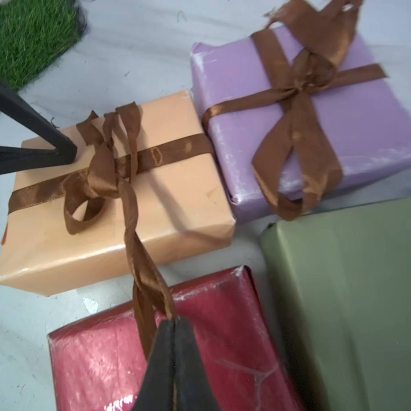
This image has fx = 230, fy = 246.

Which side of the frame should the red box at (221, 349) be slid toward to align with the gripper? left
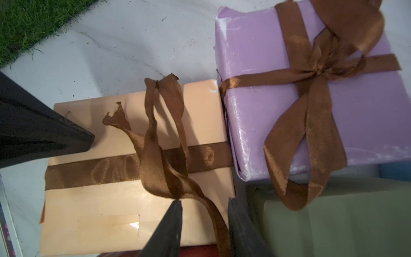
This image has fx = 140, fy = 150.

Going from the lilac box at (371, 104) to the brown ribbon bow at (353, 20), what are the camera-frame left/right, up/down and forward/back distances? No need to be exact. 0.02 m left, 0.05 m up, 0.01 m back
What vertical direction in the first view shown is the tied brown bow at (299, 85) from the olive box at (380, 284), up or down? up
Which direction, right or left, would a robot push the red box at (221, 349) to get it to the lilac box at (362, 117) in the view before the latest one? right
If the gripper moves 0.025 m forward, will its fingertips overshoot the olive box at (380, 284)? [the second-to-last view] nope
